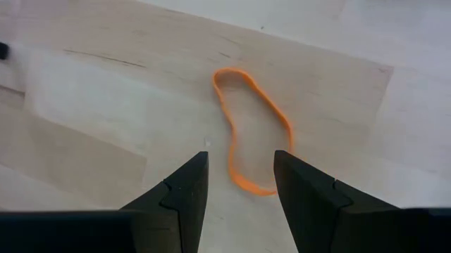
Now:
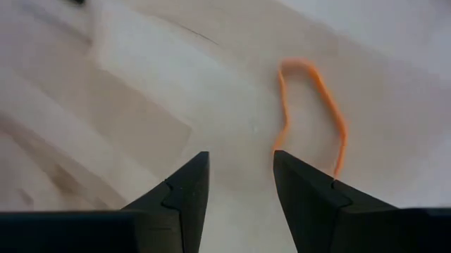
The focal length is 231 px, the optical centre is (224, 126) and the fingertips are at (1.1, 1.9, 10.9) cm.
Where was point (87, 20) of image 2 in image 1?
[13, 73]
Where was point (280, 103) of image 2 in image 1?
[222, 112]
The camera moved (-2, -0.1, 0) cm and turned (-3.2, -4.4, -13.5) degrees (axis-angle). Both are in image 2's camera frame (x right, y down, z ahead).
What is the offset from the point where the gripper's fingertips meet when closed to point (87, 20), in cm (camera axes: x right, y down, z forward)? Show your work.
Match in image 1: (13, 73)
Lens distortion: small
With the camera's turn undone = (13, 73) rotated by (3.2, 4.4, 13.5) degrees = (58, 19)
Parallax in x = 58 - 87 = -29 px
Pixels from centre = 58 - 224 = -166 px
Depth = (focal length * move right - pixels from centre * move ahead) / parallax = (231 * (-2) - (-166) * 0) / (-29) = (-462 - 0) / (-29) = -462 / (-29) = 15.9 cm
Right of the camera ~ -9.6 cm
Down from the camera ~ -7.5 cm
From the fingertips = (right, down, depth) - fingertips = (-9.6, -7.5, 15.9) - (1.1, 1.9, 10.9) = (-10.7, -9.4, 5.0) cm
Between the fingers? no
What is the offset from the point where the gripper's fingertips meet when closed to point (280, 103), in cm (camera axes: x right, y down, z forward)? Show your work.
Match in image 1: (222, 112)
Lens distortion: small
With the camera's turn undone = (222, 112) rotated by (3.2, 4.4, 13.5) degrees = (245, 101)
Parallax in x = 245 - 280 = -35 px
Pixels from centre = 245 - 224 = 21 px
Depth = (focal length * move right - pixels from centre * move ahead) / parallax = (231 * (-2) - 21 * 0) / (-35) = (-462 - 0) / (-35) = -462 / (-35) = 13.2 cm
Right of the camera = (x - centre x) * depth / focal length = (280 - 224) * 13.2 / 231 = 3.2 cm
Down from the camera = (y - centre y) * depth / focal length = (103 - 126) * 13.2 / 231 = -1.3 cm
From the fingertips = (right, down, depth) - fingertips = (3.2, -1.3, 13.2) - (1.1, 1.9, 10.9) = (2.1, -3.2, 2.3) cm
Between the fingers? no
